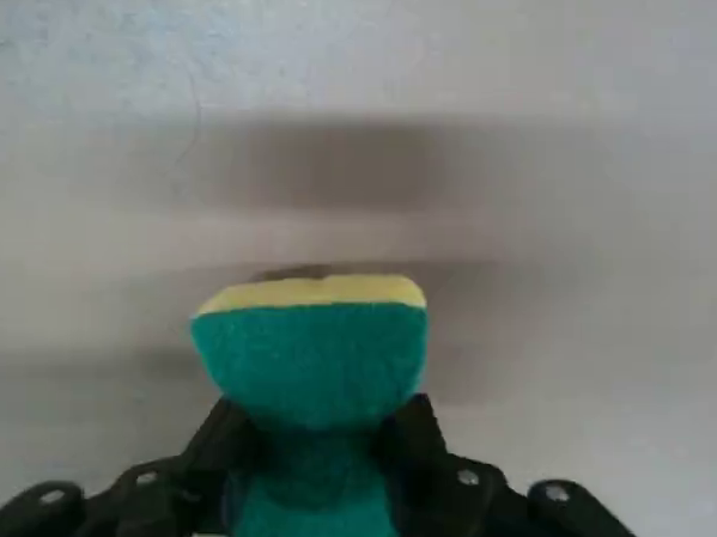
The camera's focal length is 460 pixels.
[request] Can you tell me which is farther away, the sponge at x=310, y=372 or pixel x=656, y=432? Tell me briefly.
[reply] Looking at the sponge at x=310, y=372 and pixel x=656, y=432, the one further back is pixel x=656, y=432.
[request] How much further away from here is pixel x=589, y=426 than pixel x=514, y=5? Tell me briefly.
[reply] Along the optical axis, pixel x=589, y=426 is offset behind pixel x=514, y=5 by 58 mm.
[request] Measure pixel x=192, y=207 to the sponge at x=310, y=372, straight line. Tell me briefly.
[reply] Taking depth into account, pixel x=192, y=207 and the sponge at x=310, y=372 are 79 mm apart.
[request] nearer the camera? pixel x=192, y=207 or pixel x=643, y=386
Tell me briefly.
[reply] Between pixel x=192, y=207 and pixel x=643, y=386, the one that comes first in depth is pixel x=192, y=207.
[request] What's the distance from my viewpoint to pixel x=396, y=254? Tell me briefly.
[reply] Pixel x=396, y=254 lies at roughly 174 mm from the camera.
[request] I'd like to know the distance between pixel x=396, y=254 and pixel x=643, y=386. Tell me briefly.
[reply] The real-world distance between pixel x=396, y=254 and pixel x=643, y=386 is approximately 127 mm.
